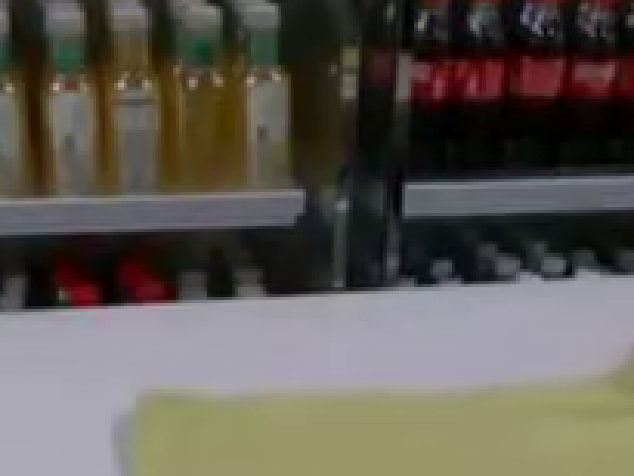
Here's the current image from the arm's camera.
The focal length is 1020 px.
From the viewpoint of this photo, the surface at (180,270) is 132.5 cm away.
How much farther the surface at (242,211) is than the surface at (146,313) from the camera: 52.3 cm.
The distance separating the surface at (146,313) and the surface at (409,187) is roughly 61.1 cm.
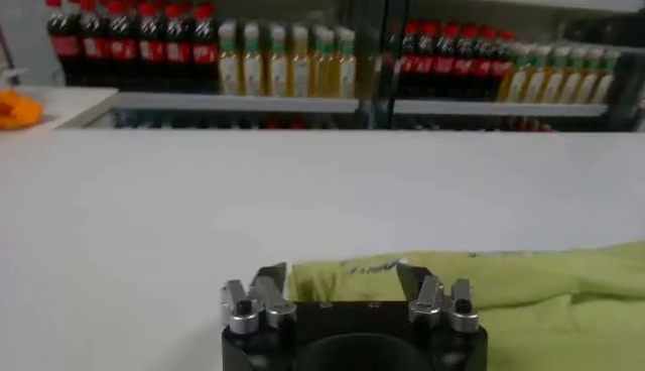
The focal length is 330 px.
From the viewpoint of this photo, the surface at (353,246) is 30.9 cm away.
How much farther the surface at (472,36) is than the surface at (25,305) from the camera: 85.3 cm.
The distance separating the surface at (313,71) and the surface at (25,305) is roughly 93.9 cm.
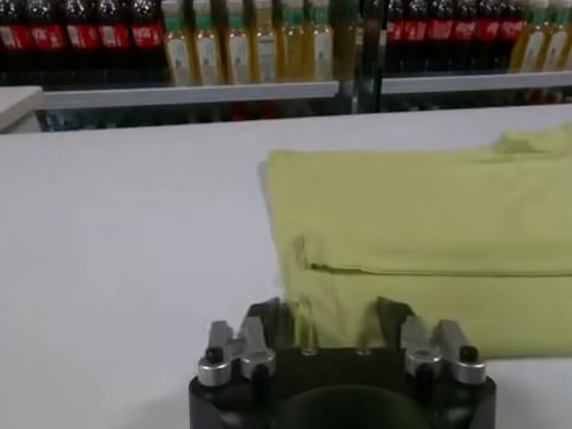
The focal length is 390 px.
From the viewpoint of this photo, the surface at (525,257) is 26.8 cm away.
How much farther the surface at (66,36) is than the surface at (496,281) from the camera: 65.0 cm.
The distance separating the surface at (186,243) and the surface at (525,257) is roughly 25.2 cm.
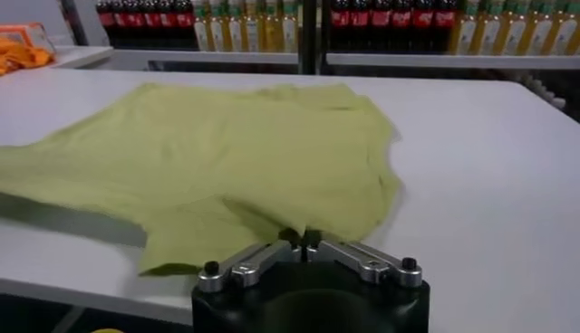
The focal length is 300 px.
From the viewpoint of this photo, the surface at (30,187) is 32.3 cm away.
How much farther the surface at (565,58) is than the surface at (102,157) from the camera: 58.7 cm.
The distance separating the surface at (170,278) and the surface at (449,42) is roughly 118.0 cm.
